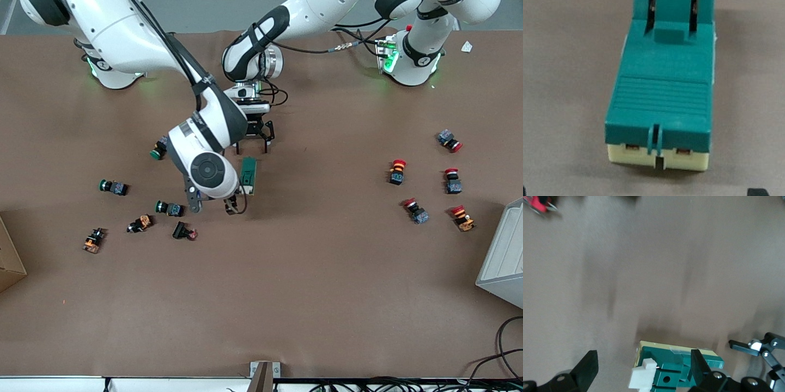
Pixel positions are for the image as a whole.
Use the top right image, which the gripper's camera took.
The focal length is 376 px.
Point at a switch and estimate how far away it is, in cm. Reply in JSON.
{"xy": [663, 74], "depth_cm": 16.6}
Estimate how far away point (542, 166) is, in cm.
16.8
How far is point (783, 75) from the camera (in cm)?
20.9
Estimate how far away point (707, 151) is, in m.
0.15
